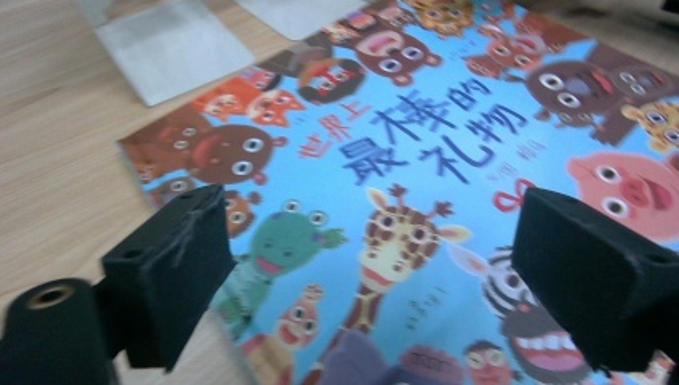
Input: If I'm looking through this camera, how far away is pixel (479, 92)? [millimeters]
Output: 214 mm
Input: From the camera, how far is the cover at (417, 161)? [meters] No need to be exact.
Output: 0.19 m
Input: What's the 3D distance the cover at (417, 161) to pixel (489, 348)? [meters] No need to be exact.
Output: 0.09 m
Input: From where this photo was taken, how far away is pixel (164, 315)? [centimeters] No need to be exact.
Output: 7 cm
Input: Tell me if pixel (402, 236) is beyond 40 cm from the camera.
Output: nope
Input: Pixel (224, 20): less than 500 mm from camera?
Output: yep
